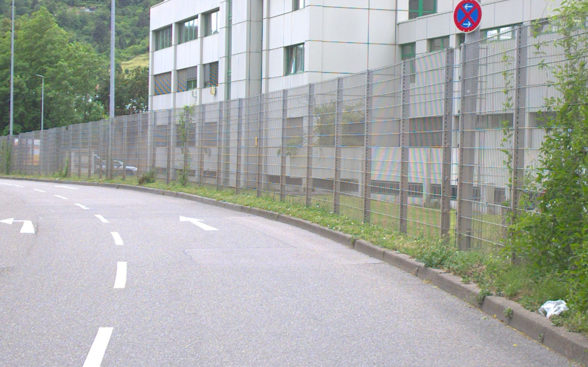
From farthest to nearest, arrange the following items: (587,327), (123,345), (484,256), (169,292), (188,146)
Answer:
(188,146), (484,256), (169,292), (123,345), (587,327)

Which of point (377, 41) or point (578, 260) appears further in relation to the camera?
point (377, 41)

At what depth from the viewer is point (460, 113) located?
16.6 meters

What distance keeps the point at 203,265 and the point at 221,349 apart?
709 centimetres

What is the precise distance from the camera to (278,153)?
30721 mm

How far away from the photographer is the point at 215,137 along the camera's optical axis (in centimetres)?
3864

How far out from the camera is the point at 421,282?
15.0 metres

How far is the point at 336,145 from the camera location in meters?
25.1

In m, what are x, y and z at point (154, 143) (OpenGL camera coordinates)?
(-5.00, 1.43, -48.22)

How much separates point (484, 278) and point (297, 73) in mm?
63373

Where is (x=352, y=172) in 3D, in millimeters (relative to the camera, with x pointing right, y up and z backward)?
(1028, 192, -23746)

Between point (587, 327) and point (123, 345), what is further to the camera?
point (123, 345)

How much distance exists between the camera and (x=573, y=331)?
33.0 ft

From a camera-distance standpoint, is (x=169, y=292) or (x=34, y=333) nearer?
(x=34, y=333)

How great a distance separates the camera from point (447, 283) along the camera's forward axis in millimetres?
14235

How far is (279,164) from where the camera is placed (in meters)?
30.6

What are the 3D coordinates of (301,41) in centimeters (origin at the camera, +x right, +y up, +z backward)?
(41, 788, -7547)

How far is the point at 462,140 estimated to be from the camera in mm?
16655

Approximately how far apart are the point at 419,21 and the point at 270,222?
158 feet

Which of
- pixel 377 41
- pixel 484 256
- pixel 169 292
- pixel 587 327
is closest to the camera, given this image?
pixel 587 327

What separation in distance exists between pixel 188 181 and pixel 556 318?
32051mm

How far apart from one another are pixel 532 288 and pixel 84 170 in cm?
5152

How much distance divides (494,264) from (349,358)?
4.71 metres
